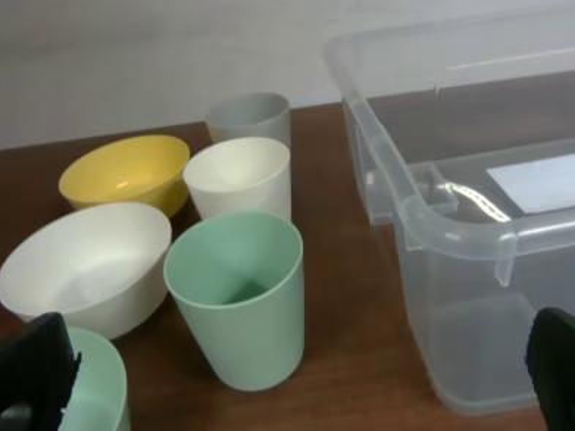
Operator: Is the gripper's left side, from the camera's view, the side facing the green cup?
Robot: yes
Operator: Is the green cup inside a full-height crop that spans from the image's left edge to the gripper?
Robot: yes
Operator: Tapping the container at <561, 128> on its right edge sends it which way, toward the centre or away from the centre of the image?
Robot: toward the centre
